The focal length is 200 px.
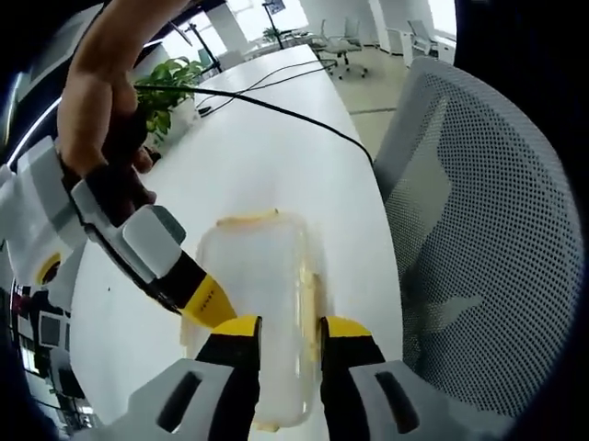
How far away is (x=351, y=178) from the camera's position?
249 millimetres

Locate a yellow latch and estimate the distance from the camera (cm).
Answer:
(247, 219), 26.6 cm

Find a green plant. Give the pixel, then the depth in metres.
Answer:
(166, 97), 0.428 metres

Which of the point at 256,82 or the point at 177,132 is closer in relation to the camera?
the point at 177,132

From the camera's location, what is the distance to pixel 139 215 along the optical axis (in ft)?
0.222

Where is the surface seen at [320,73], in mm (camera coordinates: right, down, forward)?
(99, -521, 505)

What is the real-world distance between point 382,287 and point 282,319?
10.7cm

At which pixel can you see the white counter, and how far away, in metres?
(276, 156), 0.319 metres

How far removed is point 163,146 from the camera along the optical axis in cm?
58.3

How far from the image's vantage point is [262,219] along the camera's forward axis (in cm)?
25.9

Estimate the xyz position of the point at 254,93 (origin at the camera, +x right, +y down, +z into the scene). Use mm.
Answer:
(-130, -468, 555)

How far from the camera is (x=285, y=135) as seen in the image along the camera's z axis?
1.130 feet

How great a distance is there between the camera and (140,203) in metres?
0.122

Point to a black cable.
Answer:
(276, 108)

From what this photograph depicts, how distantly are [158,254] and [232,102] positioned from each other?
701 mm

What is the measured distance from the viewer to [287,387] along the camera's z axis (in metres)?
0.147

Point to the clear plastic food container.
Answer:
[262,303]

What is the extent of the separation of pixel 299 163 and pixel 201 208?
184mm

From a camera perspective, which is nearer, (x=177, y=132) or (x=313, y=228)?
(x=313, y=228)

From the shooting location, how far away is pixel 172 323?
21.9 centimetres

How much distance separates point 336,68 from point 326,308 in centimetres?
369.8

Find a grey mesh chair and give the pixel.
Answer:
(488, 230)

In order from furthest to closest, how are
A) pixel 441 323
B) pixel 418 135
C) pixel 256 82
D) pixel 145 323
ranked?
pixel 256 82 > pixel 145 323 > pixel 418 135 > pixel 441 323
